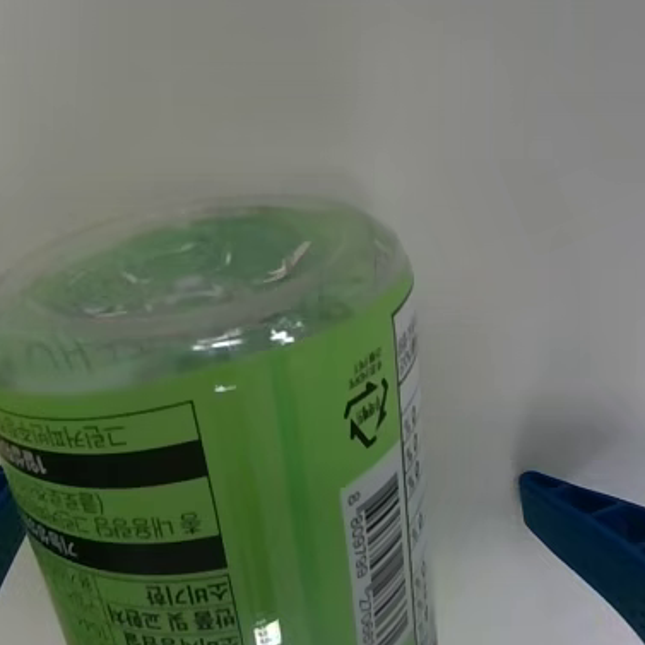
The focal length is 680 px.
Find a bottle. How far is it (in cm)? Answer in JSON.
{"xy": [224, 476], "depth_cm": 7.3}
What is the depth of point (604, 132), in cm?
10.7
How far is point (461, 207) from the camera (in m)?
0.116
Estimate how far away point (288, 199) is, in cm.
12.2
